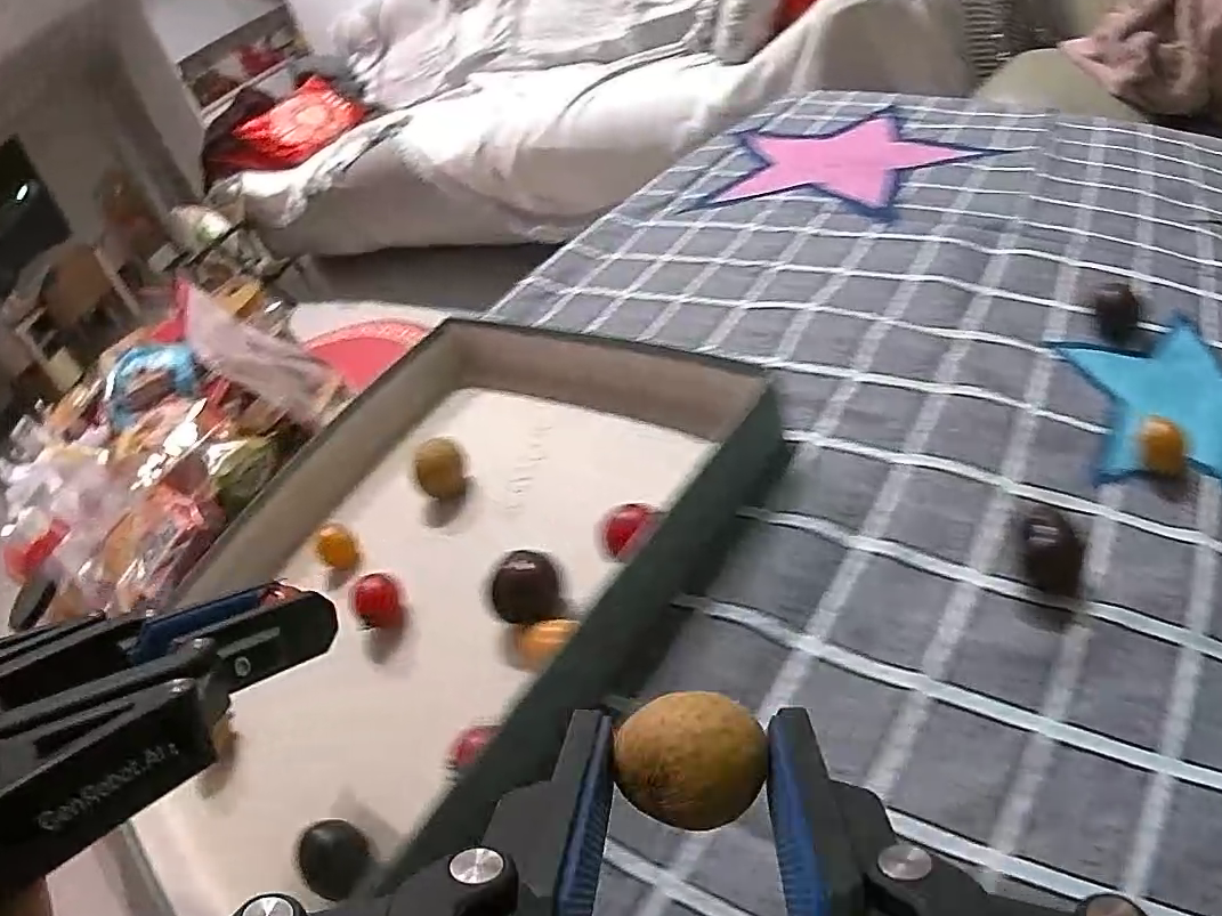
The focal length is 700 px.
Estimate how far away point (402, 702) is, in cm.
24.1
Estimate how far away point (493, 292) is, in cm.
171.7
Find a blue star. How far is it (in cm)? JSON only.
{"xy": [1199, 412], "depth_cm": 22.9}
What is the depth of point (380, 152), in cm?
154.3
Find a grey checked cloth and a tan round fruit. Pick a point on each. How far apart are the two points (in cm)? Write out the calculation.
Grey checked cloth: at (1215, 690), depth ≈ 16.6 cm
Tan round fruit: at (690, 761), depth ≈ 11.2 cm
Gap in the image plane ≈ 16.0 cm
Depth gap = 16.6 − 11.2 = 5.4 cm
Distance = √(gap in the image plane² + depth gap²) = √(16.0² + 5.4²) = 16.9 cm
